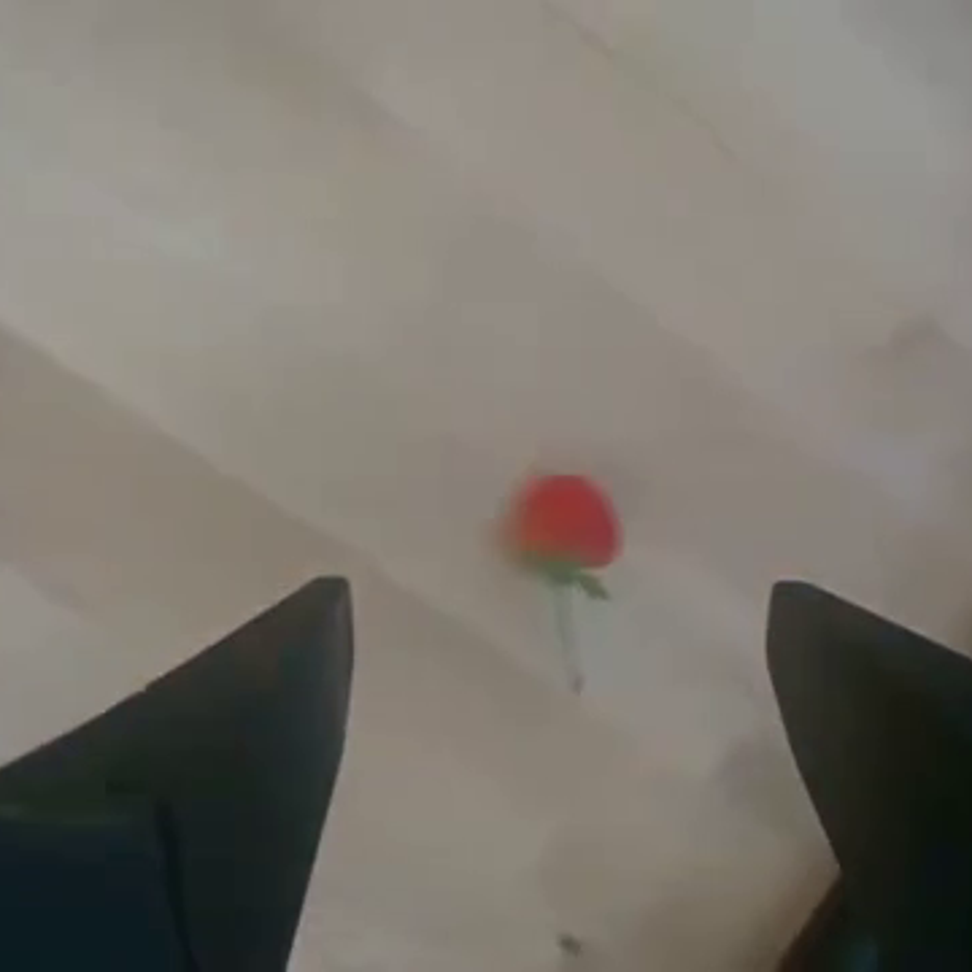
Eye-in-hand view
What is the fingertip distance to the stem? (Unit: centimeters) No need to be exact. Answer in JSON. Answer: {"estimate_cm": 13}
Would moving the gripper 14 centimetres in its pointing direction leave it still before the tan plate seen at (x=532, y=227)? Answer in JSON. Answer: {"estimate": null}
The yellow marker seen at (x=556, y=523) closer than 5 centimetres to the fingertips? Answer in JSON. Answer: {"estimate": null}
